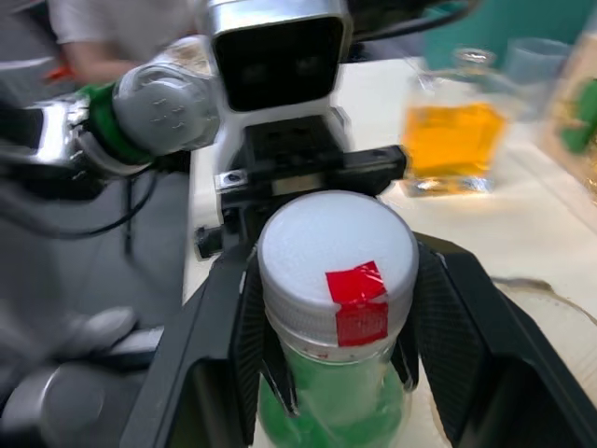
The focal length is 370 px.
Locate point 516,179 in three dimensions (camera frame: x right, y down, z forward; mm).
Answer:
(247, -46, 415)

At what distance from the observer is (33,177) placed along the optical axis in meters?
0.249

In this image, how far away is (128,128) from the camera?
0.232 metres

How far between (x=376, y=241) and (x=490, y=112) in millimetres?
327

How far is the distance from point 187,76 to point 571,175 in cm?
43.0

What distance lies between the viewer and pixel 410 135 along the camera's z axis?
0.368 meters

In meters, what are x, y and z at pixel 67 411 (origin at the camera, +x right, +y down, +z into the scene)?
(-0.231, 0.190, 0.361)

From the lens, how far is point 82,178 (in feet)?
0.847

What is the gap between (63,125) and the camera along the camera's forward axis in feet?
0.810

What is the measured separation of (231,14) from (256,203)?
0.059 meters

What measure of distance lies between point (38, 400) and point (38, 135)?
0.853ft

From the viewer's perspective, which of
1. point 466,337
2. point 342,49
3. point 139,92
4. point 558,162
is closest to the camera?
point 466,337

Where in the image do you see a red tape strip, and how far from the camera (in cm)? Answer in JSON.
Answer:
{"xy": [357, 297], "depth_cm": 7.0}

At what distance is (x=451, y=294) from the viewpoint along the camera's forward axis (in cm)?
6.7

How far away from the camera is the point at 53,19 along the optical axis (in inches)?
32.26

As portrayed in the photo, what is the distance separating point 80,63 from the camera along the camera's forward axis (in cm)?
85.3

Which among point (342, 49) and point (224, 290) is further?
point (342, 49)

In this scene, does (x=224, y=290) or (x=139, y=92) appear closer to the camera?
(x=224, y=290)
